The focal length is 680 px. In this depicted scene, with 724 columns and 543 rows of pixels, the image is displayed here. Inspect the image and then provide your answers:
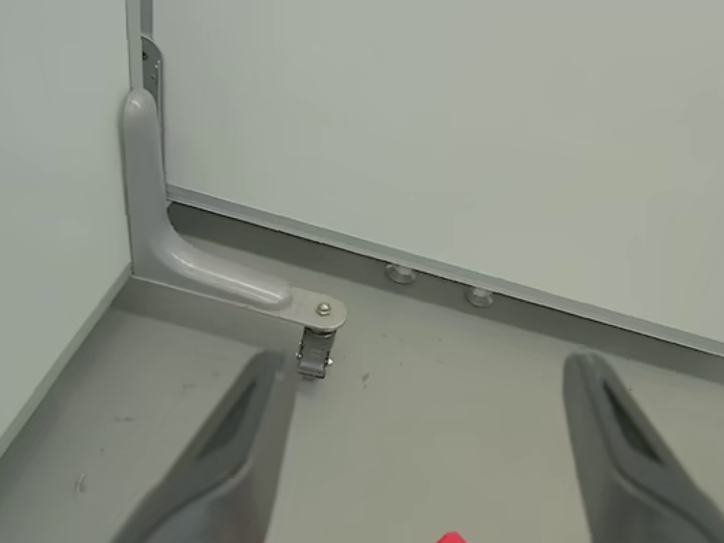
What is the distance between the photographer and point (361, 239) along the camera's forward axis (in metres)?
0.746

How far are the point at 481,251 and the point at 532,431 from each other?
7.92 inches

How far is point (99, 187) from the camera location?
1.783ft

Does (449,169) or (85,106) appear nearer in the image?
(85,106)

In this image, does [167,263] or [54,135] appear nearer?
[54,135]

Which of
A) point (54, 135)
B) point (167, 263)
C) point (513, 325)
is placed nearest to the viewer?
point (54, 135)

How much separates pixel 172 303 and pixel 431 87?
1.146 feet

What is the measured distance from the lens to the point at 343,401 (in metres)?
0.676

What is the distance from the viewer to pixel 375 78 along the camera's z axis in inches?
24.92

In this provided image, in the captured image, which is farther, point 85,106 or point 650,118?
point 650,118

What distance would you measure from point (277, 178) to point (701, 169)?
41.9 cm

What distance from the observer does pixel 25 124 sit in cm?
42.3

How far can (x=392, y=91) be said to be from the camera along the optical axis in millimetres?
636

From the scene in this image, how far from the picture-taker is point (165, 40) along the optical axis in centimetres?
64.8

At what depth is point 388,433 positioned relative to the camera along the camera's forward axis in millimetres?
654

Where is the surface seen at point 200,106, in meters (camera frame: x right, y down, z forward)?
(-0.154, -0.159, 0.682)

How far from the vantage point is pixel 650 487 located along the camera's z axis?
3.05 inches

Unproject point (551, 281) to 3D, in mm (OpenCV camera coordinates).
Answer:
(212, 11, 735)

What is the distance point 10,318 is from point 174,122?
302mm

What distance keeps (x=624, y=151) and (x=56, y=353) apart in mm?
528

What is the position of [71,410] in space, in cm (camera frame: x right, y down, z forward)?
(-25.9, 12.6, 61.0)

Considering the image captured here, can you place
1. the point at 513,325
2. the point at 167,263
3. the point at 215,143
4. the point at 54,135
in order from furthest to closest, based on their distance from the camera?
the point at 513,325
the point at 215,143
the point at 167,263
the point at 54,135

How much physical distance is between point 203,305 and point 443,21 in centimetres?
37.7
